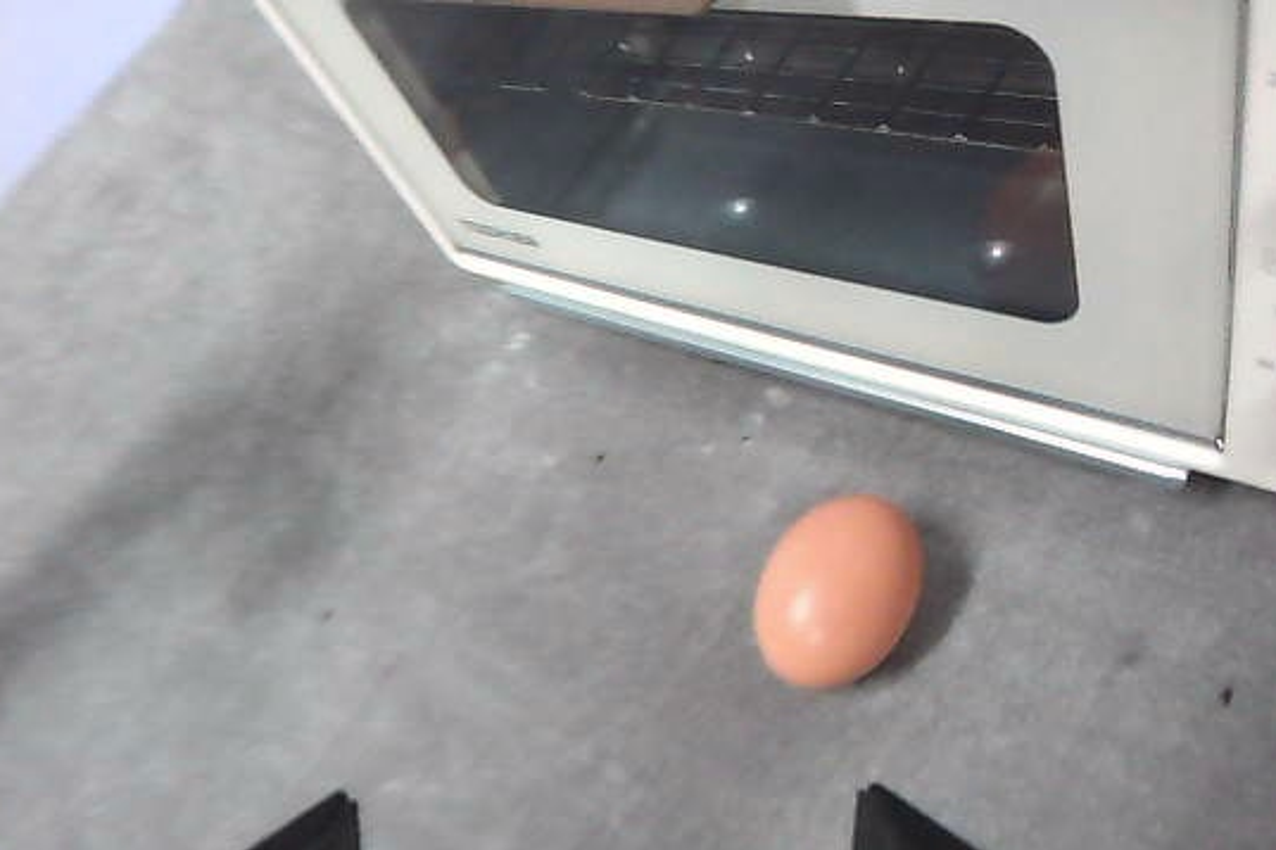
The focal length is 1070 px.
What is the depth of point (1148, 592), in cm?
29.5
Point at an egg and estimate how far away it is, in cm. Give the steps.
Position in the image: (837, 592)
Edges: (792, 684), (884, 500)
Size in pixels = sqrt((884 - 792)^2 + (684 - 500)^2) = 206 px
Physical size ≈ 6.0 cm
Distance = focal length * physical size / size in pixels = 1070 * 6.0 / 206 = 31.2 cm
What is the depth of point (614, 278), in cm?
38.8
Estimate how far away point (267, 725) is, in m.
0.401
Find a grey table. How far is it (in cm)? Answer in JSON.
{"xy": [300, 473], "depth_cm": 46.2}
